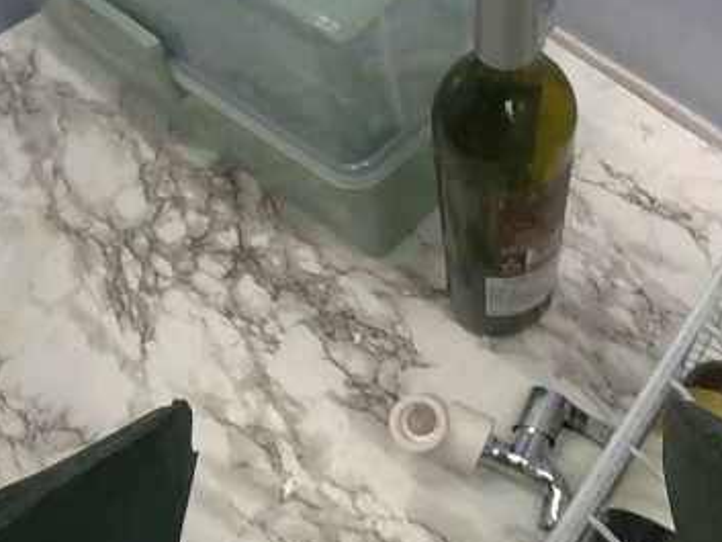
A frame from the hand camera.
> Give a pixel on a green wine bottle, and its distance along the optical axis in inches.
506,168, 15.5 in
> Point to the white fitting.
459,432
